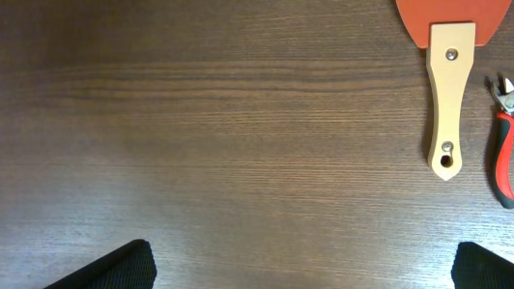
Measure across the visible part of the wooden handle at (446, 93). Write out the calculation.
Physical size ≈ 12.8 cm
Opposite edges: (441, 176), (452, 23)
Apparent size = √((452 - 441)² + (176 - 23)²) = 153 px
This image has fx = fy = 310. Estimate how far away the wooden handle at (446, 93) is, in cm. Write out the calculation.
Depth = focal length · physical size / apparent size = 310 · 12.8 / 153 = 25.9 cm
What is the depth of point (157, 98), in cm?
32.0
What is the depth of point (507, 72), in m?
0.27
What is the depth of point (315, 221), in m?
0.31
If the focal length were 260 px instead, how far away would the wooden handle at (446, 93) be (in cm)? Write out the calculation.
Depth = focal length · physical size / apparent size = 260 · 12.8 / 153 = 21.8 cm
